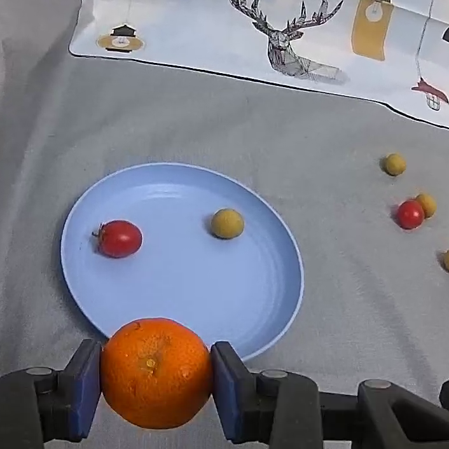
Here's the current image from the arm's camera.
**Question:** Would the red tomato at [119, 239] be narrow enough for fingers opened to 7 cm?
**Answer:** Yes.

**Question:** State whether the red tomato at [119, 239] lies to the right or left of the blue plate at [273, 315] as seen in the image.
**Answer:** left

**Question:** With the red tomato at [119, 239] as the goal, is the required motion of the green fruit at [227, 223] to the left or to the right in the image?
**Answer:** left

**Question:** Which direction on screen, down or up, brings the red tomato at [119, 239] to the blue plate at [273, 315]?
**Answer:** down

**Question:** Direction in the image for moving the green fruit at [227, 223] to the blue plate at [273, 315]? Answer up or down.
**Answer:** down

